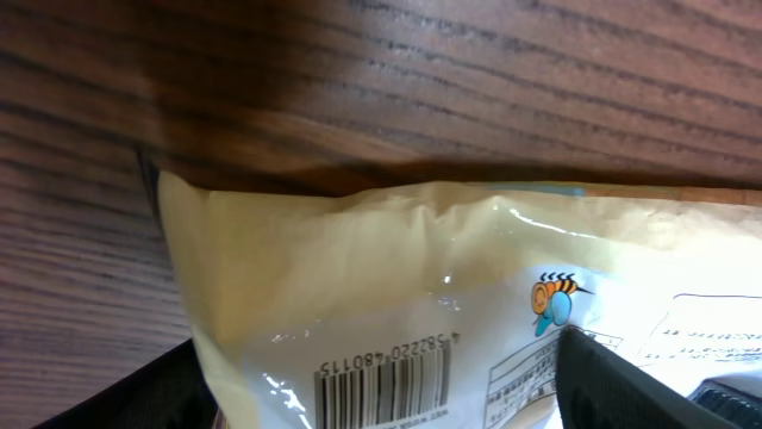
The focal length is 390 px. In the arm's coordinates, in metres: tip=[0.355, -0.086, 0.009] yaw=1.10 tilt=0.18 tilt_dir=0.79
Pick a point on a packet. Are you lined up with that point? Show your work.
Packet: pixel (382, 299)
Going straight down, the gripper lands at: (378, 352)
Error right in the picture ≈ -0.001 m
Error up in the picture ≈ 0.023 m
Picture right, in the arm's axes = (cos(yaw), sin(yaw)) = (cos(1.10), sin(1.10)) = (0.454, 0.891)
Picture up, in the arm's axes = (-sin(yaw), cos(yaw)) = (-0.891, 0.454)
Move = error right × picture right + error up × picture up = -0.001 × (0.454, 0.891) + 0.023 × (-0.891, 0.454) = (-0.021, 0.010) m
Goal = tip + move = (0.355, -0.086) + (-0.021, 0.010) = (0.334, -0.076) m
Length of the move = √((-0.021)² + 0.010²) = 0.023 m
Lined up (within 0.02 m)? 0.023 ≥ 0.02, so no
